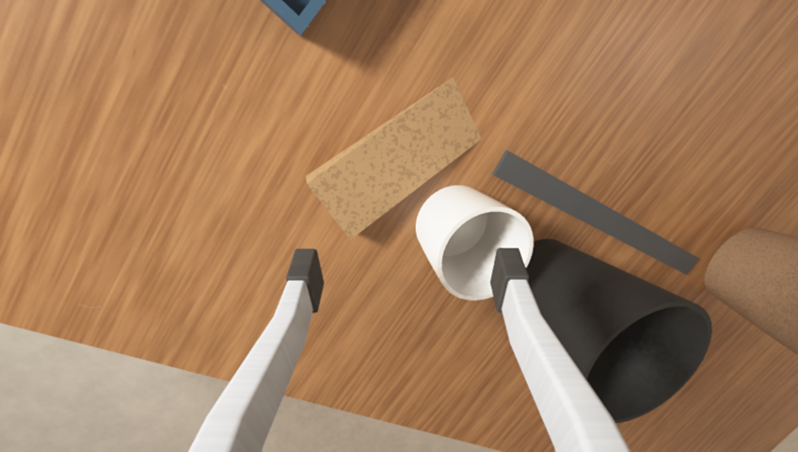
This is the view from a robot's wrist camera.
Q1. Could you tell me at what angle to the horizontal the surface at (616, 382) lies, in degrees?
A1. 83 deg

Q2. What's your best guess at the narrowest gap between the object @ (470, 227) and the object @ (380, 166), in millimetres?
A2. 13 mm

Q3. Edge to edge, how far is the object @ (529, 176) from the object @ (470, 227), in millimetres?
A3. 14 mm

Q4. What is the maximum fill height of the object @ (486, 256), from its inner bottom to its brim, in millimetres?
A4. 46 mm

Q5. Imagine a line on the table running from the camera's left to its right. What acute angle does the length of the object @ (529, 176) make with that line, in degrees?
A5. 28 deg

